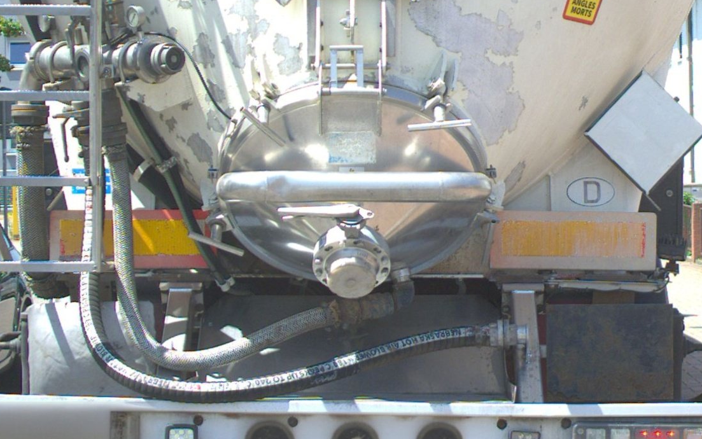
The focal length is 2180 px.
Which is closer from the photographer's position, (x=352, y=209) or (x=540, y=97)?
(x=352, y=209)

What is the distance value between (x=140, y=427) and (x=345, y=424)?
0.61 meters

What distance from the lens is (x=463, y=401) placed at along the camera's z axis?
6996 mm

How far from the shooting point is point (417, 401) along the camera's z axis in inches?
271

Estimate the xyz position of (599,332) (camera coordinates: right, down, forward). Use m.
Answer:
(0.78, 0.35, 6.82)

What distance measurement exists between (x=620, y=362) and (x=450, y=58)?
3.58 ft

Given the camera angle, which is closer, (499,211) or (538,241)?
(499,211)

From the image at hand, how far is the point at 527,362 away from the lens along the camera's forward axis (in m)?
6.82

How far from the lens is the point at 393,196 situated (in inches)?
245

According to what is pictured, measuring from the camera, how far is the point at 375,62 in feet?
21.2

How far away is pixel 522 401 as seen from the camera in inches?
271

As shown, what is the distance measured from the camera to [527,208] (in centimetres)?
710

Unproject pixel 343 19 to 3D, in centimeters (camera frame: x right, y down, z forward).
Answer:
(-2, -59, 653)

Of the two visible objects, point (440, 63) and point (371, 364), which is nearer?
point (440, 63)

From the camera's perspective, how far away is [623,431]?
6510 millimetres

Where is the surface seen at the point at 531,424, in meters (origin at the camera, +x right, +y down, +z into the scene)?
(0.54, 0.61, 6.50)

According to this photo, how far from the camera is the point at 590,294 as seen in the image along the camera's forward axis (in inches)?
283

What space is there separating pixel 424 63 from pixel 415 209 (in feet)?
1.67

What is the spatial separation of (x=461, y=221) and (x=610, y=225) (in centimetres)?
68

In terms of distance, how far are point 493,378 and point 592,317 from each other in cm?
40

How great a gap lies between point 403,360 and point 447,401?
260 mm
